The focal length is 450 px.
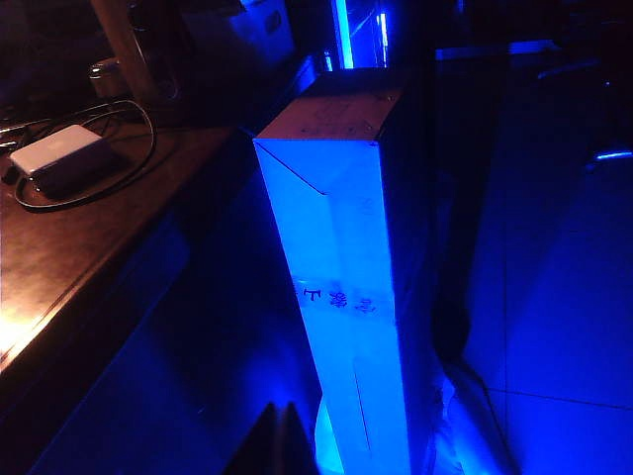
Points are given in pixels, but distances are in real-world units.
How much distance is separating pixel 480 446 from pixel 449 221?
0.838m

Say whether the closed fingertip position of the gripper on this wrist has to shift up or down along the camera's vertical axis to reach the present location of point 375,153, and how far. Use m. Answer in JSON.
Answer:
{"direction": "up", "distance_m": 0.102}

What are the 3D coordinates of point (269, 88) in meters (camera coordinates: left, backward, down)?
(0.068, -0.582, -0.191)

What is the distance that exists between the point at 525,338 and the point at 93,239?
1081 millimetres

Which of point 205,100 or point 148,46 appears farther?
point 205,100

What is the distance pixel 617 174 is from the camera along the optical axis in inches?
63.67

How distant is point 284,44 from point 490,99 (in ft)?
6.336

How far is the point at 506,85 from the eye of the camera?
239.3cm

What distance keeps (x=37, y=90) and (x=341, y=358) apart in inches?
24.39

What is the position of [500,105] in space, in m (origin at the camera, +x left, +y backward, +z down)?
(-0.879, -2.221, -0.642)

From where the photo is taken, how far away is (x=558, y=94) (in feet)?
7.210

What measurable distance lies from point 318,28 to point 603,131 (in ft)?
5.243

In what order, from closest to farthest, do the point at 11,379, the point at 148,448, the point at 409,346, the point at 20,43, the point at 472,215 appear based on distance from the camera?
the point at 11,379, the point at 148,448, the point at 409,346, the point at 20,43, the point at 472,215

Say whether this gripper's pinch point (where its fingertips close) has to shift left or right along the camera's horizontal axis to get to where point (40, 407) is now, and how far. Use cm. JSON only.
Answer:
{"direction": "left", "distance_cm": 16.5}

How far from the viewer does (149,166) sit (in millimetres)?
456

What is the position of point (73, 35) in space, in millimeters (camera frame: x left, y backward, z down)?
(510, -925, -412)

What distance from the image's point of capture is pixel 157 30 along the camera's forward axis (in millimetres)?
493

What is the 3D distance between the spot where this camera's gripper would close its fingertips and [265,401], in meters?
0.691

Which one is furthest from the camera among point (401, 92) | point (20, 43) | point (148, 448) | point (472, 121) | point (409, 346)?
point (472, 121)

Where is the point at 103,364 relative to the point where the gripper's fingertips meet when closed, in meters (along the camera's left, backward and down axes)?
(0.148, -0.229, 0.055)

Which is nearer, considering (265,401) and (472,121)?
(265,401)

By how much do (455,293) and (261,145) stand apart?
1048 mm

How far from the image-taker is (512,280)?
131.1cm

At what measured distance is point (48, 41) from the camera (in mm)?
927

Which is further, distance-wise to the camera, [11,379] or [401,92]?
[401,92]

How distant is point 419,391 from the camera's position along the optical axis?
25.08 inches

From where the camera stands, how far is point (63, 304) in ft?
1.003
